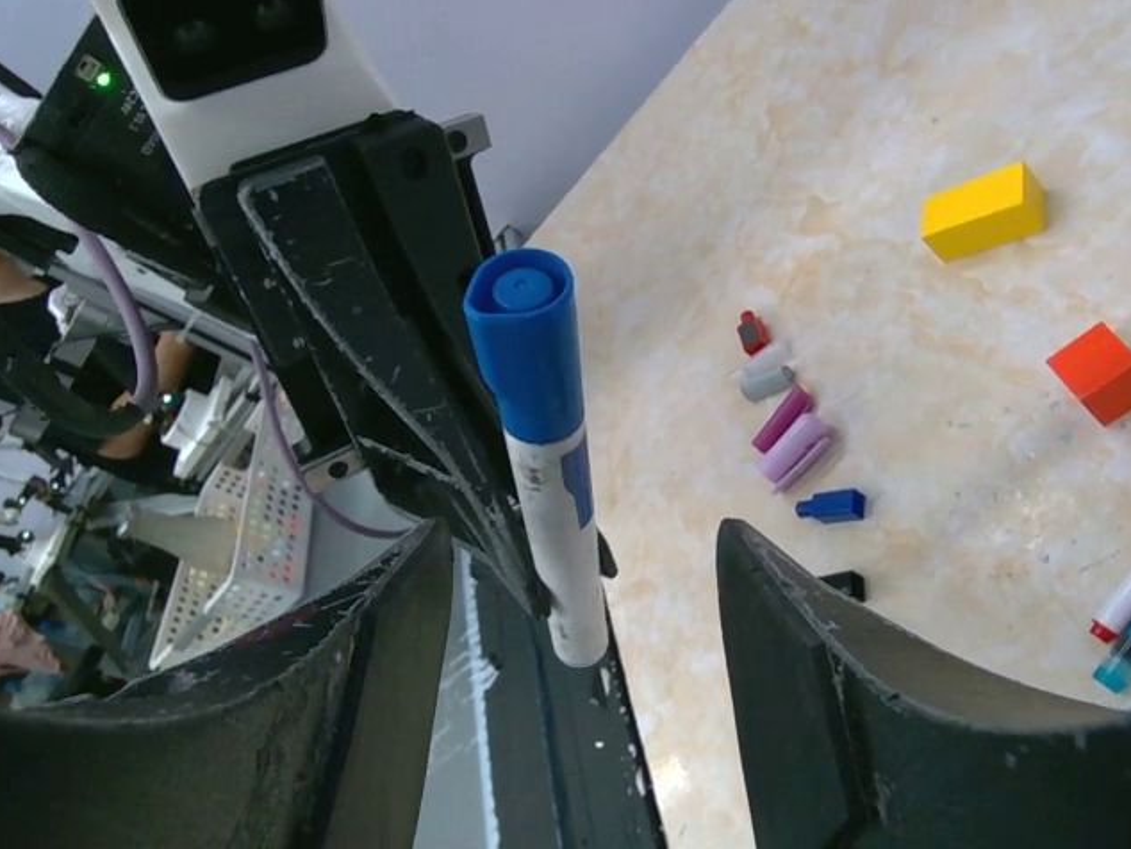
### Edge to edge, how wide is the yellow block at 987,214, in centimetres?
~3.3 centimetres

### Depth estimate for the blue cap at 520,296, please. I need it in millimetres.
~112 millimetres

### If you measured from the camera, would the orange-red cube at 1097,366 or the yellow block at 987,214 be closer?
The orange-red cube

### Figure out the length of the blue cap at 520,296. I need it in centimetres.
~3.2 centimetres

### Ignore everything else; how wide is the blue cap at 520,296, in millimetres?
~15 millimetres

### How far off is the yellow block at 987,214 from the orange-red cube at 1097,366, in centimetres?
~10.4 centimetres

